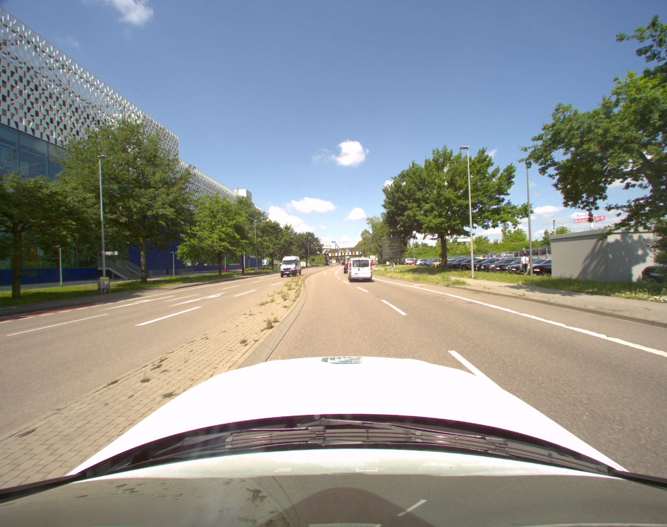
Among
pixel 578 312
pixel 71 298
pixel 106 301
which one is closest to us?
pixel 578 312

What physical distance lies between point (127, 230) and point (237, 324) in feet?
85.1

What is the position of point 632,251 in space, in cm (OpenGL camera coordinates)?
(1474, 53, -1249)

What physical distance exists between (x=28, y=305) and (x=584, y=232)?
31.4 m

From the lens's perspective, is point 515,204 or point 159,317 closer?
point 159,317

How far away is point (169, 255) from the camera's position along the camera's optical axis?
163ft

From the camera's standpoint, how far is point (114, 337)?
5992 millimetres

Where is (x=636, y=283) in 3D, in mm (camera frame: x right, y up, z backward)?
(12584, -907, -10524)

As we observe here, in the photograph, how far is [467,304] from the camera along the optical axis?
8.89 m

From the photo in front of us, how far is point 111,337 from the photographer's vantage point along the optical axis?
5.96 metres

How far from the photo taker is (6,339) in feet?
22.1

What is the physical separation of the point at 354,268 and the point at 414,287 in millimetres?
5324

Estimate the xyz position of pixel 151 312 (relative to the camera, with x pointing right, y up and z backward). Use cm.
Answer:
(-722, -193, -968)

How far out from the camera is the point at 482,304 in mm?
8954

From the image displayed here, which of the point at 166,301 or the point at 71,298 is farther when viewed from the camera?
the point at 71,298

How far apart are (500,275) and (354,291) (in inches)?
481

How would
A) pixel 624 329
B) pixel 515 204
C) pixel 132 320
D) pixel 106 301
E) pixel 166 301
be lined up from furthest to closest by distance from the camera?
pixel 515 204 > pixel 106 301 > pixel 166 301 > pixel 132 320 > pixel 624 329

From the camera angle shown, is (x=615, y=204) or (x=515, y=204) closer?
(x=615, y=204)

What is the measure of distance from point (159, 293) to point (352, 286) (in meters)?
14.8

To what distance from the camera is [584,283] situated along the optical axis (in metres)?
11.9

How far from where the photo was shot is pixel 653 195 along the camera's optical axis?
321 inches

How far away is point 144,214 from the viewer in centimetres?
2697

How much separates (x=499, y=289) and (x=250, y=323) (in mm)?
12032
